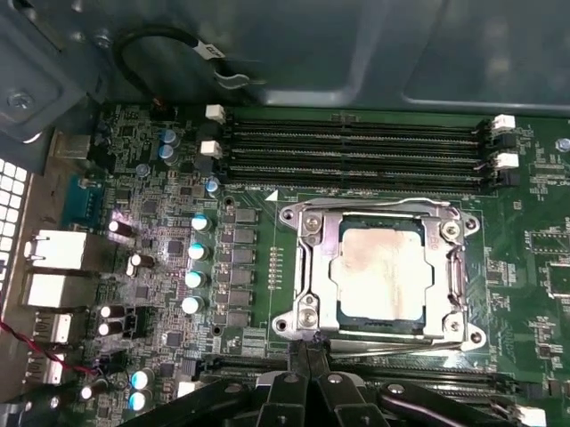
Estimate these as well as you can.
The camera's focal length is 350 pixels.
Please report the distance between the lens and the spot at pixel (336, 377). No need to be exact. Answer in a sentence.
The spot at pixel (336, 377) sits 11 centimeters from the camera.
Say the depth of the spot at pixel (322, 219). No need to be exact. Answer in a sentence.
In this image, the depth of the spot at pixel (322, 219) is roughly 18 centimeters.
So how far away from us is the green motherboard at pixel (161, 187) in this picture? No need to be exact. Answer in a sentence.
From the lens, the green motherboard at pixel (161, 187) is about 20 centimeters away.
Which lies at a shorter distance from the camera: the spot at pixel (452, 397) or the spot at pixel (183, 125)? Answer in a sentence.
Of the spot at pixel (452, 397) and the spot at pixel (183, 125), the shallower in depth is the spot at pixel (452, 397).
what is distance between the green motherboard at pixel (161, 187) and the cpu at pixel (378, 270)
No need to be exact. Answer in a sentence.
The direct distance between the green motherboard at pixel (161, 187) and the cpu at pixel (378, 270) works out to 12 centimeters.
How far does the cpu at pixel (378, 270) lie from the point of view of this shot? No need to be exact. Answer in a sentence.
Along the camera's viewing axis, the cpu at pixel (378, 270) is 17 centimeters out.
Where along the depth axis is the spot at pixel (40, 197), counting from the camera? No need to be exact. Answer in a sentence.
The spot at pixel (40, 197) lies at roughly 17 centimeters from the camera.
